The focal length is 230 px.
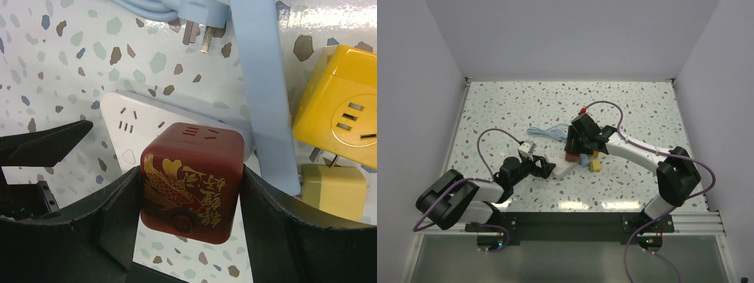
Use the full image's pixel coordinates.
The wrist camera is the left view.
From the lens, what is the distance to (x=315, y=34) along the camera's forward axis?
0.565 ft

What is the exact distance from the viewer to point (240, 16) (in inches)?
5.81

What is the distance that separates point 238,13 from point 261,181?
108 mm

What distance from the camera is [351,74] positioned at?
124 millimetres

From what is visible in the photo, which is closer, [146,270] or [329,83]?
[329,83]

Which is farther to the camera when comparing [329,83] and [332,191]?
[332,191]

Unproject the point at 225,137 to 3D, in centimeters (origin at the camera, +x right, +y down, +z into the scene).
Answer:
(2.0, -0.5, 14.6)

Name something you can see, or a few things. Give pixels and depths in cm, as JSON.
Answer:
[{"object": "yellow cube adapter", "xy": [344, 115], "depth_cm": 13.5}, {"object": "dark red cube", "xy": [191, 180], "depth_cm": 12.2}, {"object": "light blue power strip", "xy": [259, 88], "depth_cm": 16.0}]

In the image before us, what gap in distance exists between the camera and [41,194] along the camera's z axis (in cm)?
24.6

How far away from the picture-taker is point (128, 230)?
114 millimetres

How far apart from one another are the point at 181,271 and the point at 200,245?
0.064 m

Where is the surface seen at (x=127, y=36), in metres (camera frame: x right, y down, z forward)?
(-0.065, -0.107, 0.226)

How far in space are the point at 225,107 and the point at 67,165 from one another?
9.65 inches

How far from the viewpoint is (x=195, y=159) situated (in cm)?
12.0

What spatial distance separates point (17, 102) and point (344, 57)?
0.380m

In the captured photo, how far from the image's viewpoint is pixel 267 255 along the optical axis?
9.0cm

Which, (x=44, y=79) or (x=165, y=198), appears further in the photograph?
(x=44, y=79)

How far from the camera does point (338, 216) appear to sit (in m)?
0.187
